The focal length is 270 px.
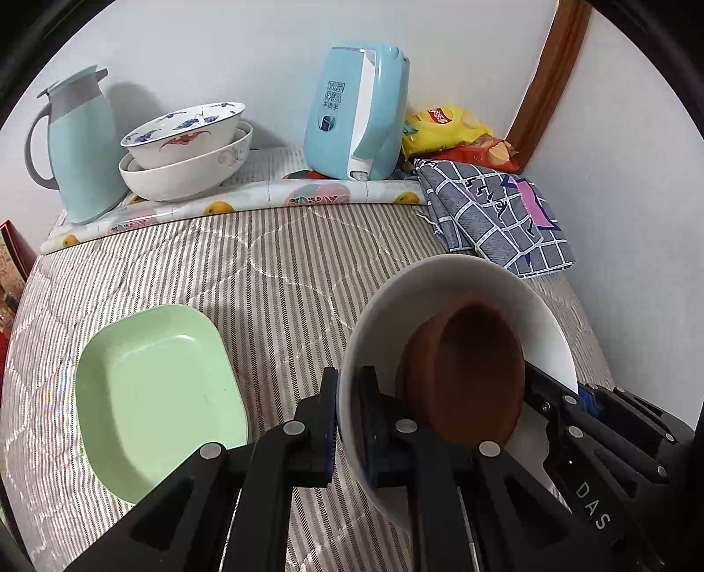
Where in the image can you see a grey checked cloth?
(497, 216)

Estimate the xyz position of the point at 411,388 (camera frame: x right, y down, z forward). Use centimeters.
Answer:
(2.3, 3.0, 9.2)

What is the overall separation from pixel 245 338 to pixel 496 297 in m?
0.193

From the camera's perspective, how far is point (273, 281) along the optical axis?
0.839ft

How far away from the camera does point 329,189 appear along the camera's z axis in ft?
1.018

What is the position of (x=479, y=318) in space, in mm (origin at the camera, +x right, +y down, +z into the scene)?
(60, 6, 114)

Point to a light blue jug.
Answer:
[79, 145]

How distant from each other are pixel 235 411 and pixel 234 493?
11.8 cm

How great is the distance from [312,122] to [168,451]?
410 millimetres

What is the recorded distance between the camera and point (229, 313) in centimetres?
22.9

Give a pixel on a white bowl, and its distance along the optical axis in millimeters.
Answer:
[480, 282], 122 millimeters

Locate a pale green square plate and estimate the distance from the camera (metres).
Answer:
(159, 396), 0.167 metres

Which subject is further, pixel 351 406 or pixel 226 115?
pixel 226 115

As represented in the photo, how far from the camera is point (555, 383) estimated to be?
9.9 cm

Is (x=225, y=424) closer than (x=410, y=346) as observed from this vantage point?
No

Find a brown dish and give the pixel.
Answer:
(467, 374)

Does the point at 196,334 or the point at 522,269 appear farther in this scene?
the point at 522,269

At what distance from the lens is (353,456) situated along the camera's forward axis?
0.076 m

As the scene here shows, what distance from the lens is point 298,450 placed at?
71 millimetres

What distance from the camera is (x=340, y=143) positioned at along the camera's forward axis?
307mm

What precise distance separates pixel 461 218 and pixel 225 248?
0.274 m

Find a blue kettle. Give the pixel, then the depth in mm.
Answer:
(357, 115), 273 mm

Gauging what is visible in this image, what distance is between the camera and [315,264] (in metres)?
0.276
